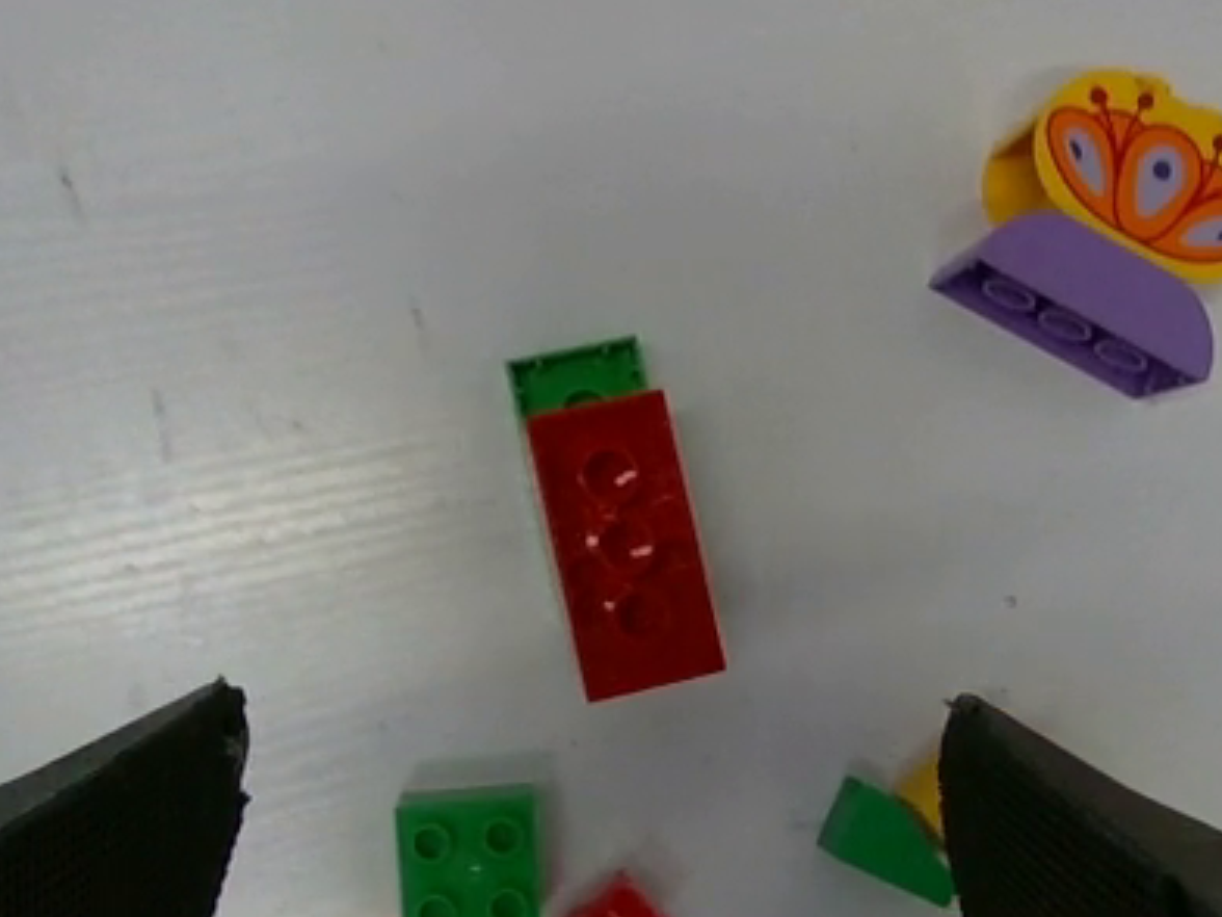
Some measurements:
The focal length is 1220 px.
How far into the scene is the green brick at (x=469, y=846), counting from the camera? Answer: around 278mm
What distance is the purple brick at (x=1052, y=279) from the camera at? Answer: around 281mm
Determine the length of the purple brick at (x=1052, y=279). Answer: around 63mm
